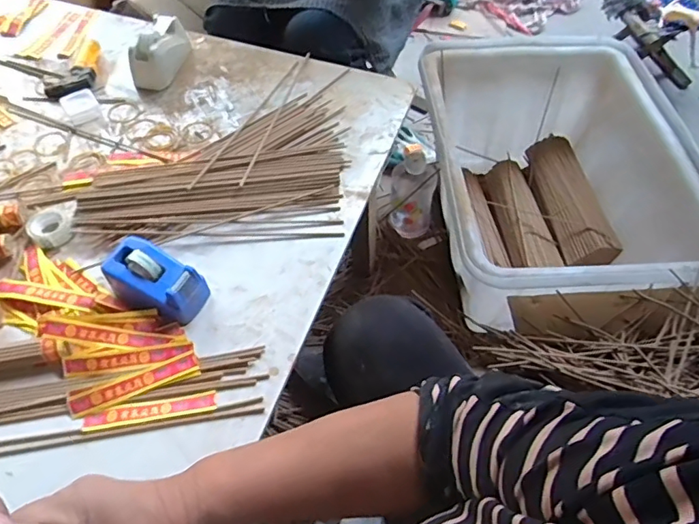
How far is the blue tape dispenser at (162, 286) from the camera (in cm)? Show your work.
Endpoints: (108, 255), (200, 311)
Physical size ≈ 11.5 cm
Size in pixels = √((200 - 108)² + (311 - 255)²) = 108 px
Focal length ≈ 510 px
Depth = focal length × physical size / size in pixels = 510 × 11.5 / 108 = 54.3 cm
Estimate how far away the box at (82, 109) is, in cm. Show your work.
Endpoints: (65, 114), (98, 101)
Physical size ≈ 5.0 cm
Size in pixels = √((98 - 65)² + (114 - 101)²) = 35 px
Depth = focal length × physical size / size in pixels = 510 × 5.0 / 35 = 72.9 cm
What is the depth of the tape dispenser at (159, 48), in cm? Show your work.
Endpoints: (159, 15), (159, 91)
Physical size ≈ 11.5 cm
Size in pixels = 91 - 15 = 76 px
Depth = focal length × physical size / size in pixels = 510 × 11.5 / 76 = 77.2 cm
